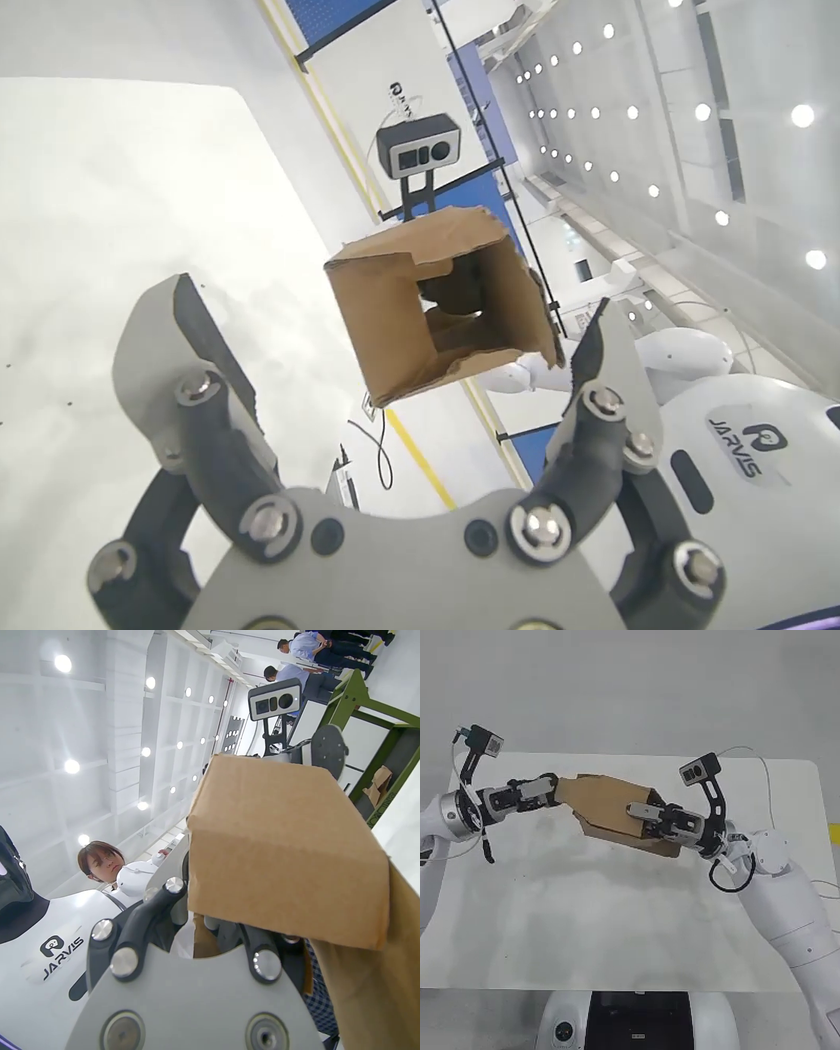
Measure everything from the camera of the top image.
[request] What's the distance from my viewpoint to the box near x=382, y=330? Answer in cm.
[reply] 17.9
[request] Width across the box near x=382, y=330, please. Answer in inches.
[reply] 3.6
